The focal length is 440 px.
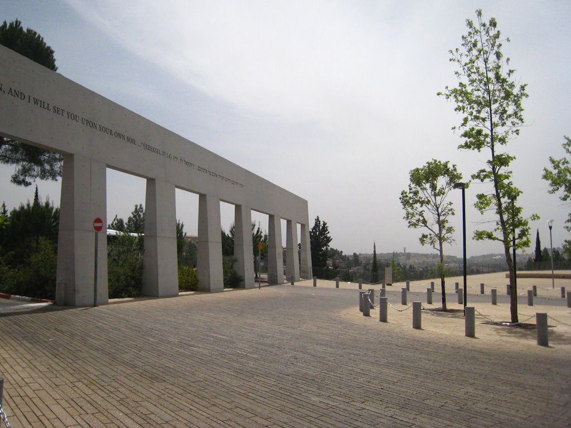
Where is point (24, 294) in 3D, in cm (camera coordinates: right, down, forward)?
(-929, 287, 1559)

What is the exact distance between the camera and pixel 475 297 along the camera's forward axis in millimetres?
24516

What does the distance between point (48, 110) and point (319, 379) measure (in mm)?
11588

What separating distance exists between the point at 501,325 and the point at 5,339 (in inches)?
504

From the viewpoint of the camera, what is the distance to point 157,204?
18703 mm

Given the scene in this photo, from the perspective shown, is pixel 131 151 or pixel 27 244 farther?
pixel 27 244

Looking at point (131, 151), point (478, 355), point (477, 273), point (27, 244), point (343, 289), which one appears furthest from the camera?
point (477, 273)

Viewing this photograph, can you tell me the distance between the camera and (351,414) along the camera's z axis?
16.8 feet

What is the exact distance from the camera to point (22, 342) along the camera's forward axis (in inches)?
314

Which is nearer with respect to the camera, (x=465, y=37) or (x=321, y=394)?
(x=321, y=394)

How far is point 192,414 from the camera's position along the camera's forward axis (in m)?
4.95

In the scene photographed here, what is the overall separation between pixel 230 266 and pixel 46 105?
51.7 ft

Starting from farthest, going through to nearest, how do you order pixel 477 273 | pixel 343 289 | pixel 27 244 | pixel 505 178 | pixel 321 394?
1. pixel 477 273
2. pixel 343 289
3. pixel 27 244
4. pixel 505 178
5. pixel 321 394

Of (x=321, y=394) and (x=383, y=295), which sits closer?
(x=321, y=394)

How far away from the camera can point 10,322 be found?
9945 mm

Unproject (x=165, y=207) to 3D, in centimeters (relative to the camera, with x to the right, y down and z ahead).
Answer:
(-527, -31, 1920)

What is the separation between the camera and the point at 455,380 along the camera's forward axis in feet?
22.1

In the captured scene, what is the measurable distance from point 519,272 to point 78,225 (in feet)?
145

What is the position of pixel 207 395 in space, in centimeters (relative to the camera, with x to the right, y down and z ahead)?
(-101, 234, 562)

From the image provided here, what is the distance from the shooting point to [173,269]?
762 inches

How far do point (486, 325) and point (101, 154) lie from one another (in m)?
13.9

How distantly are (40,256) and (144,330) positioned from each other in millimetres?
8183

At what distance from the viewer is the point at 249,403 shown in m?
5.39
